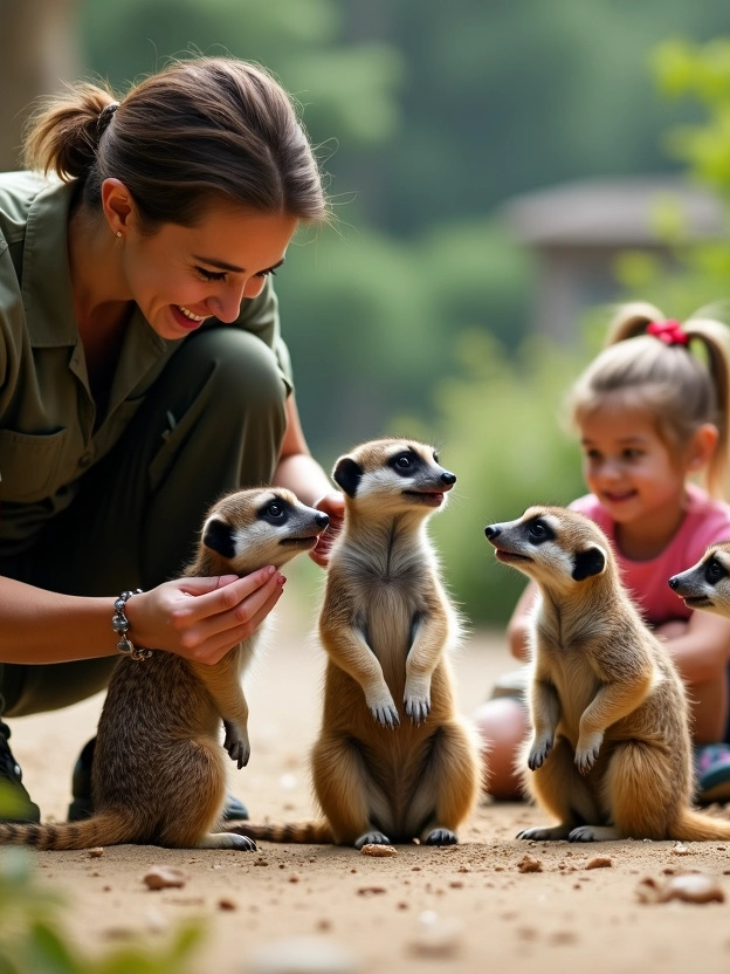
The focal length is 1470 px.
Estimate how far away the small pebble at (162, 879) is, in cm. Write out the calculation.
Edge pixels: (142, 880), (187, 876)
Physical size: about 8.0 cm
Size in the image = sqrt((187 - 142)^2 + (880 - 876)^2) = 45 px
Distance from the camera = focal length * physical size / size in the image = 1470 * 8.0 / 45 = 261.3 cm
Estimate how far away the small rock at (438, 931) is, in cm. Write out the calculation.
Edge pixels: (409, 942), (461, 942)
Physical size: about 7.3 cm
Size in the image = 461 - 409 = 52 px
Distance from the camera = focal length * physical size / size in the image = 1470 * 7.3 / 52 = 206.4 cm
